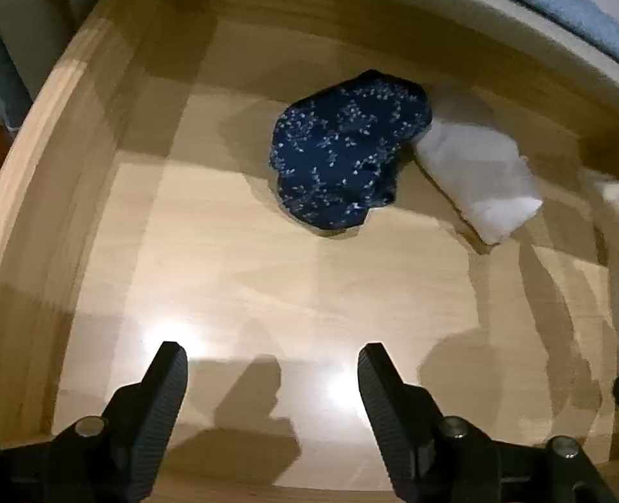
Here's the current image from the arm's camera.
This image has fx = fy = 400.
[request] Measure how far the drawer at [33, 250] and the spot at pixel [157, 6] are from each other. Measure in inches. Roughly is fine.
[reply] ~6 in
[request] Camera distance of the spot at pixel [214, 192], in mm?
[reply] ~202 mm
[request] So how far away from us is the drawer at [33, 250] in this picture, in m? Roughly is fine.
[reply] ~0.12 m
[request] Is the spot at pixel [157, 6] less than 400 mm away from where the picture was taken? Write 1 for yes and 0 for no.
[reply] 1
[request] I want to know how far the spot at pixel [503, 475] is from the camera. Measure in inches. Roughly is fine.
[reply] ~3 in
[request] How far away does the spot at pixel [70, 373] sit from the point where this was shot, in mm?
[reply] ~157 mm
